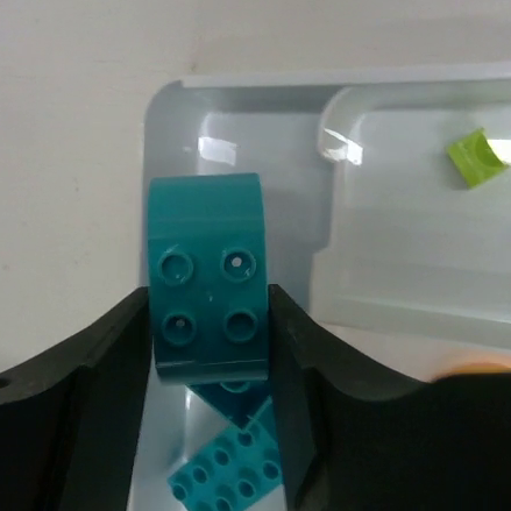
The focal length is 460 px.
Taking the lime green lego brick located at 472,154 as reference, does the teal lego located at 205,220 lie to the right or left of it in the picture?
left

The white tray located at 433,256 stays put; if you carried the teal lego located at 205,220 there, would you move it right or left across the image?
right

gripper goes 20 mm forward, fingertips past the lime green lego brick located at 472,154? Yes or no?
No.

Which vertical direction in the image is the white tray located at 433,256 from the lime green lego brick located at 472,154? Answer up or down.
down

